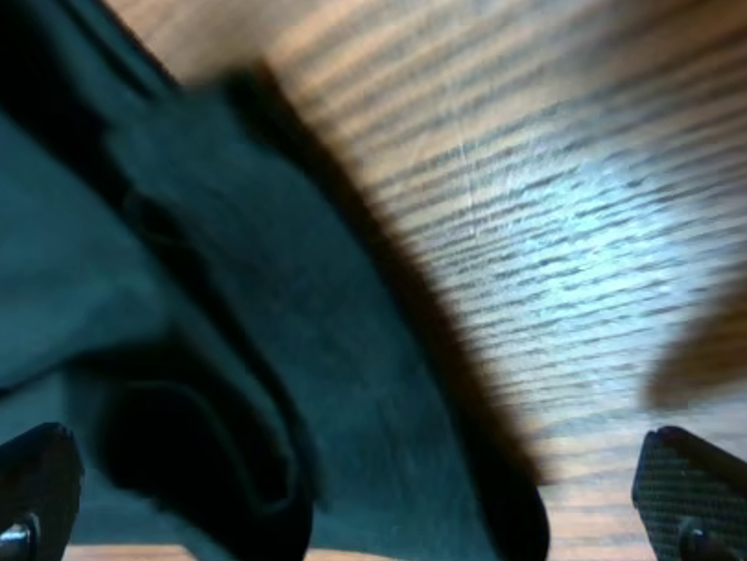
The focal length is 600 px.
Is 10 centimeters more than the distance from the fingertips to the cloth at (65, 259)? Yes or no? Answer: Yes.
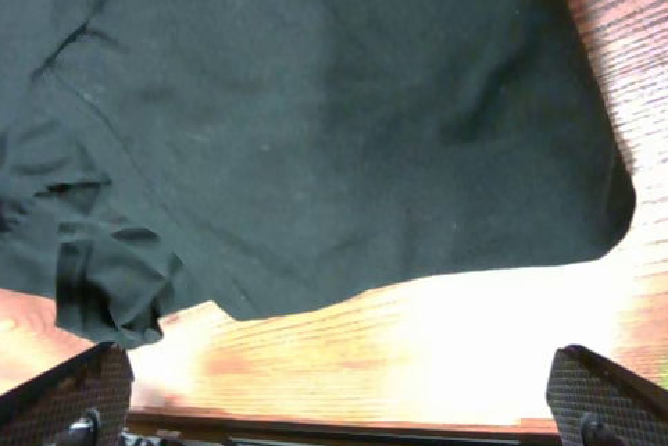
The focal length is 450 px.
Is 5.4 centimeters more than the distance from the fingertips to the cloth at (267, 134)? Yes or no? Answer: No.
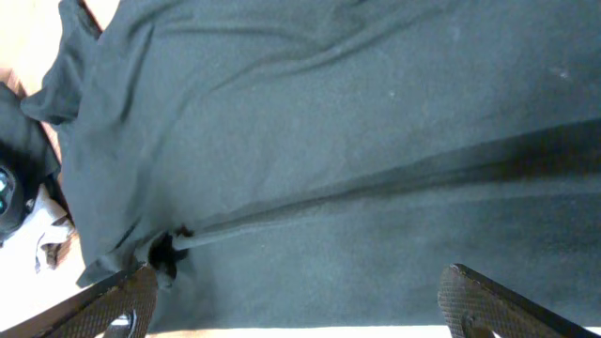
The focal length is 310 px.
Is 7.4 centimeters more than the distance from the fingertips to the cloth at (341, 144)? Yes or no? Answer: No.
